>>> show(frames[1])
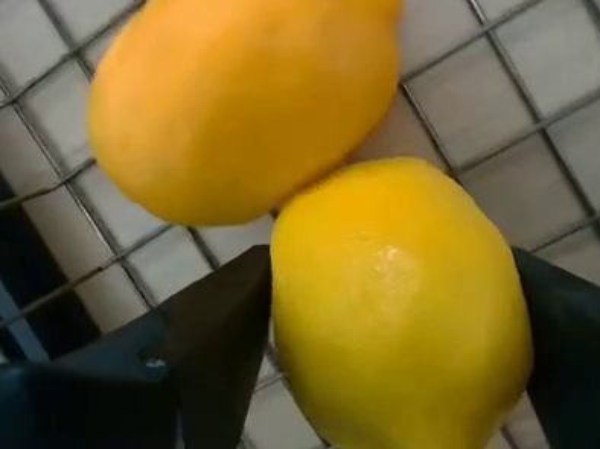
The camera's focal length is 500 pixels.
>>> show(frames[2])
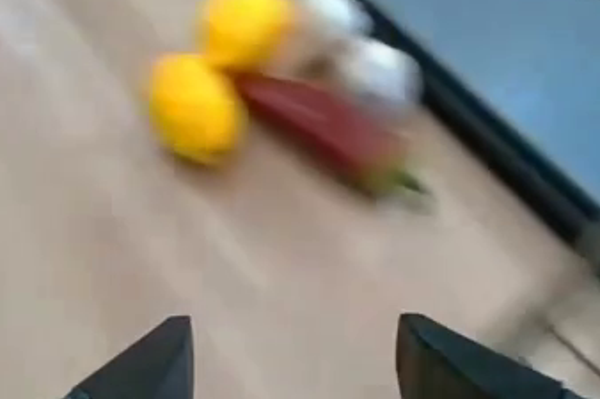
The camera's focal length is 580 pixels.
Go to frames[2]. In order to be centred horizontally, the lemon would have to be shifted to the right.
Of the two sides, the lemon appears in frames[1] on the right.
